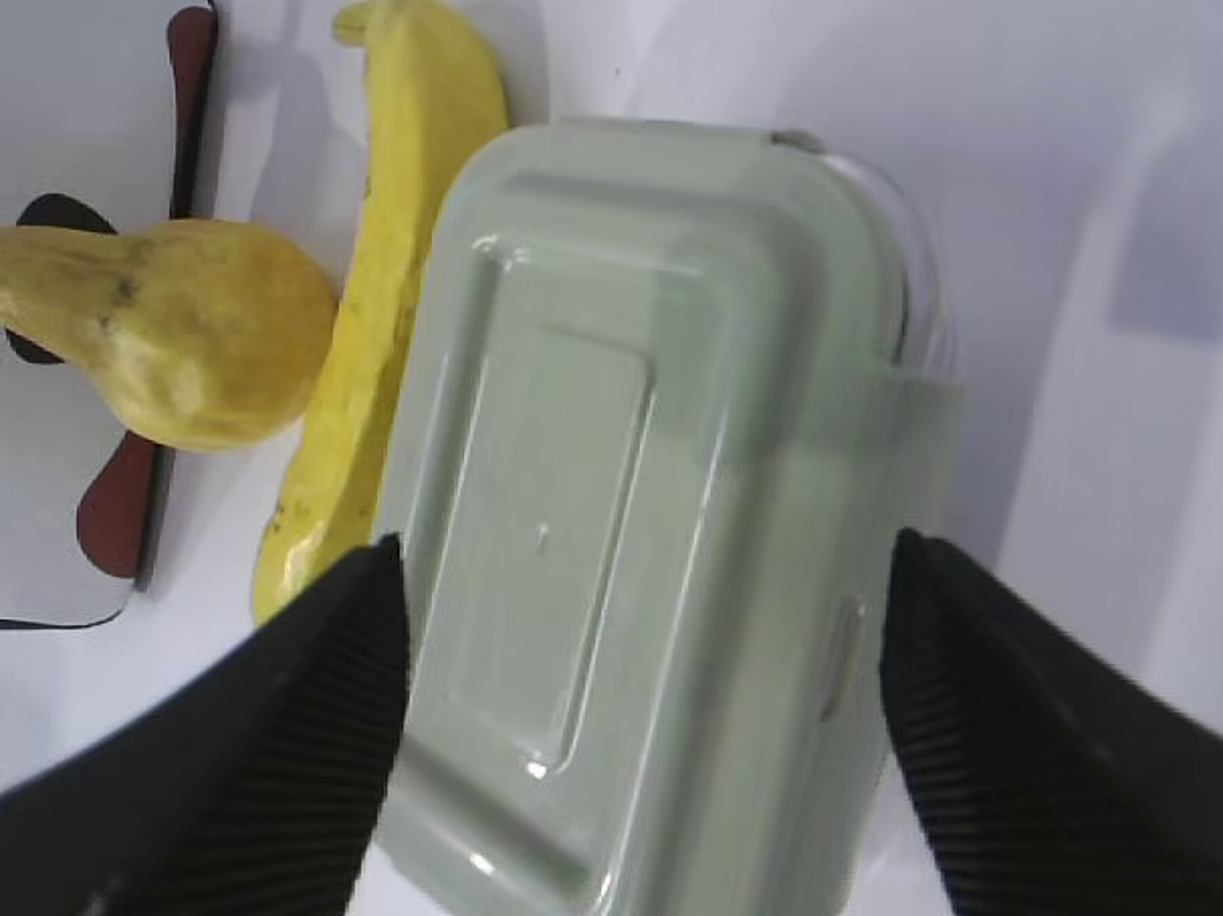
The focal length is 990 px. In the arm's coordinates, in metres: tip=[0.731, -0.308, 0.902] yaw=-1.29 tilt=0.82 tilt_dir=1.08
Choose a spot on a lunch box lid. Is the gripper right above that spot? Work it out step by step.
Lunch box lid: at (646, 493)
Going straight down, the gripper lands at: (770, 582)
Error right in the picture: about -0.021 m
Error up in the picture: about 0.013 m
Picture right, in the arm's axes = (cos(yaw), sin(yaw)) = (cos(-1.29), sin(-1.29)) = (0.277, -0.961)
Picture up, in the arm's axes = (-sin(yaw), cos(yaw)) = (0.961, 0.277)
Move = error right * picture right + error up * picture up = -0.021 * (0.277, -0.961) + 0.013 * (0.961, 0.277) = (0.007, 0.024) m
Target = tip + move = (0.731, -0.308) + (0.007, 0.024) = (0.738, -0.284) m
Length of the move = sqrt(0.007^2 + 0.024^2) = 0.025 m
Lined up (within 0.02 m)? 0.025 >= 0.02, so no
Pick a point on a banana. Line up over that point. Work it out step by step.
Banana: at (374, 331)
Going straight down, the gripper lands at: (770, 582)
Error right in the picture: about -0.125 m
Error up in the picture: about 0.055 m
Picture right, in the arm's axes = (cos(yaw), sin(yaw)) = (cos(-1.29), sin(-1.29)) = (0.277, -0.961)
Picture up, in the arm's axes = (-sin(yaw), cos(yaw)) = (0.961, 0.277)
Move = error right * picture right + error up * picture up = -0.125 * (0.277, -0.961) + 0.055 * (0.961, 0.277) = (0.018, 0.135) m
Target = tip + move = (0.731, -0.308) + (0.018, 0.135) = (0.749, -0.173) m
Length of the move = sqrt(0.018^2 + 0.135^2) = 0.136 m
Lined up to begin with (within 0.02 m)? 0.136 >= 0.02, so no
